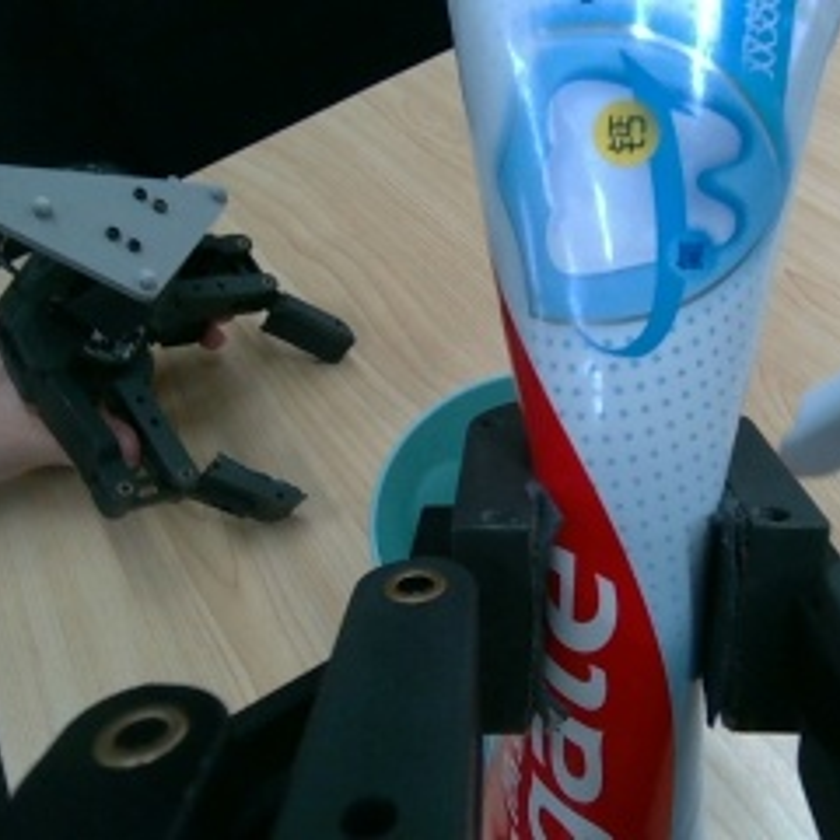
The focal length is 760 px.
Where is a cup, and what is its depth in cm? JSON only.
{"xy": [421, 481], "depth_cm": 22.3}
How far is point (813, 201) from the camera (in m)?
0.40
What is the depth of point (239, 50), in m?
1.07
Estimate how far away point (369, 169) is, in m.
0.47
